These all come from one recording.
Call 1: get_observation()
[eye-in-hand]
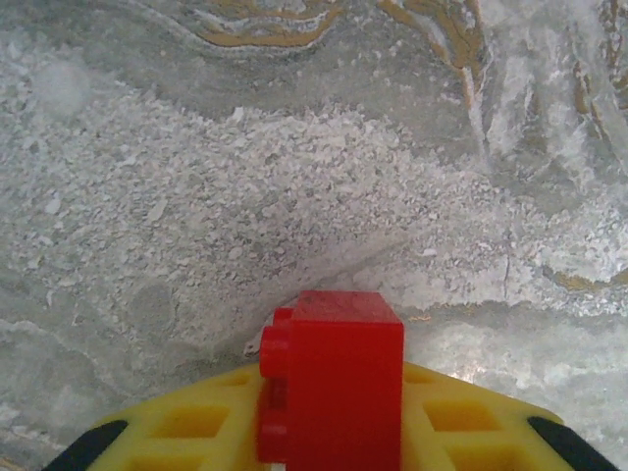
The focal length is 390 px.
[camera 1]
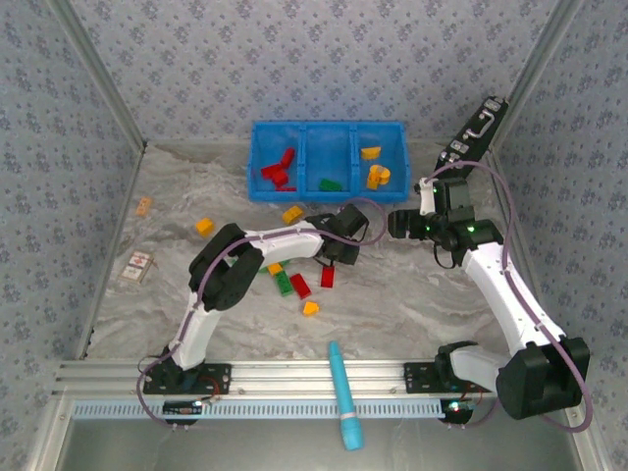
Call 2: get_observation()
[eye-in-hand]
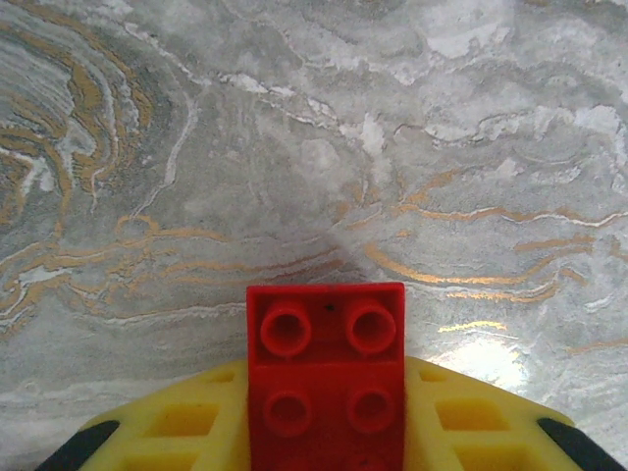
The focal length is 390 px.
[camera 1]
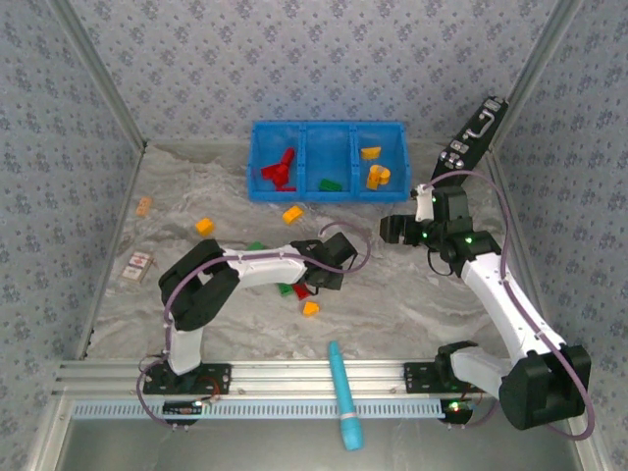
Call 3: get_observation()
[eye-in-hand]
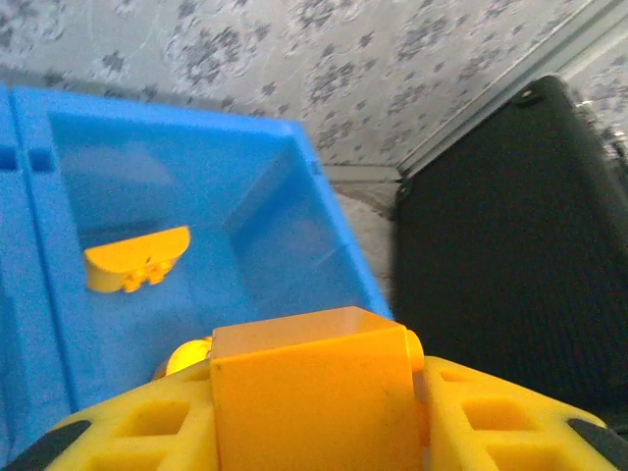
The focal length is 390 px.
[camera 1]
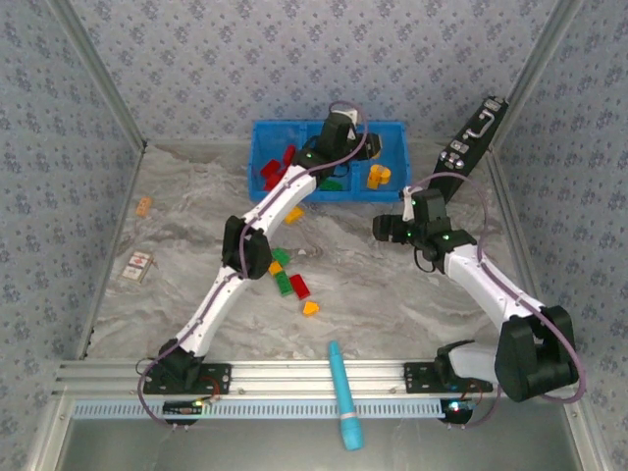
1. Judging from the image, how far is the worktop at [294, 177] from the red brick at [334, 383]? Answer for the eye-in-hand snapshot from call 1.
0.050 m
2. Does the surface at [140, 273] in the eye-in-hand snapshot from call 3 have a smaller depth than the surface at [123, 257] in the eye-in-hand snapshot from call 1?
No
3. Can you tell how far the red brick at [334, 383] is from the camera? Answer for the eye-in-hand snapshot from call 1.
0.064 m
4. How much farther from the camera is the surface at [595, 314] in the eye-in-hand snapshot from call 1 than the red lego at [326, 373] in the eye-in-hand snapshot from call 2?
0.031 m
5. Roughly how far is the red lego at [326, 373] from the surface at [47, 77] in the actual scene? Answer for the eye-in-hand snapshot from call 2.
0.090 m
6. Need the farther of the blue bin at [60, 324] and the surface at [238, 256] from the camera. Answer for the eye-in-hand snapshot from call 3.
The surface at [238, 256]
